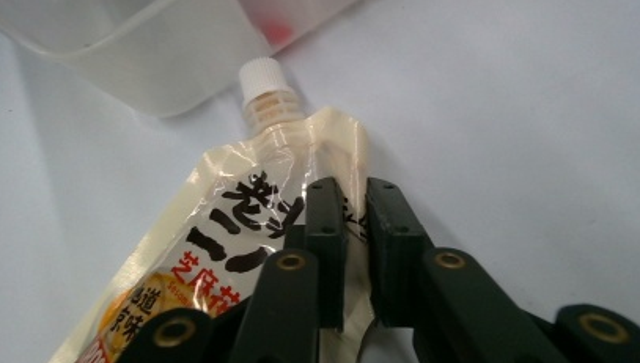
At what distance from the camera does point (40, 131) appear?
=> 16.3 cm
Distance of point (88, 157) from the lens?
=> 15.1 cm
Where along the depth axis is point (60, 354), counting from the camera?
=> 11.9 cm
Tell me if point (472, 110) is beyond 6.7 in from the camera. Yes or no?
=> no
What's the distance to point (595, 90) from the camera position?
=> 11.6 cm
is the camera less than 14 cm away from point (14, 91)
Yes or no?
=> no
